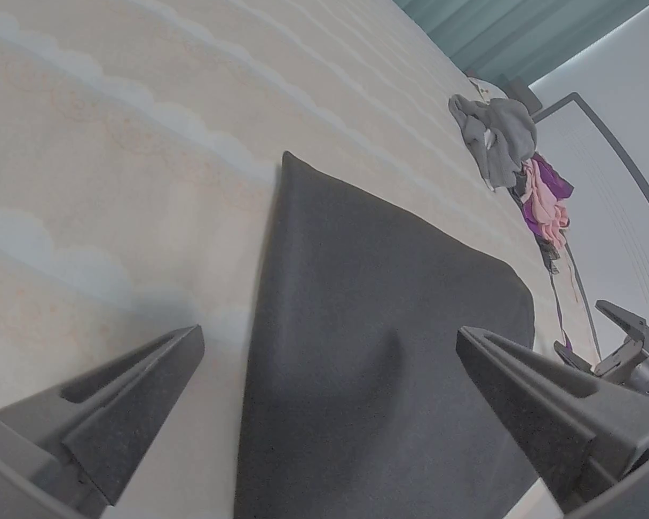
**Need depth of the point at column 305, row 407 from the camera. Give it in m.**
0.103 metres.

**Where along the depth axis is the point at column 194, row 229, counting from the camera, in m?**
0.103 metres.

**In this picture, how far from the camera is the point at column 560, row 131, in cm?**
101.6 centimetres.

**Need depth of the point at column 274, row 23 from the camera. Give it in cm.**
17.9 centimetres.

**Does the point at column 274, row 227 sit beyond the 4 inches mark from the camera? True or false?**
True.

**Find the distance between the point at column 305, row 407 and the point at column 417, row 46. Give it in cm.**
79.0 centimetres.

